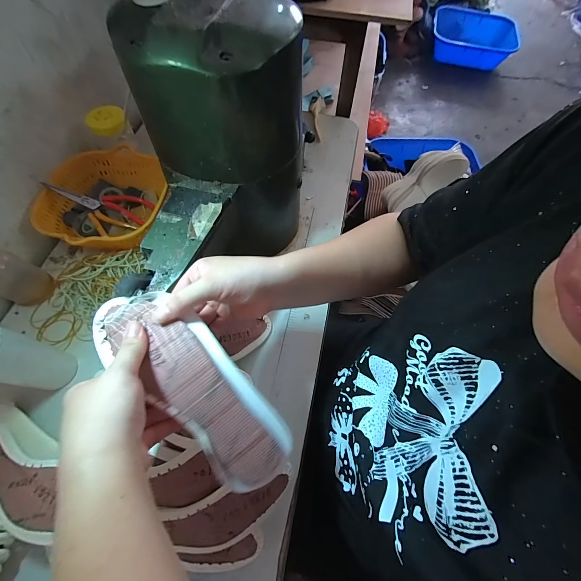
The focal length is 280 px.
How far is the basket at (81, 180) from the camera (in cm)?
53.5
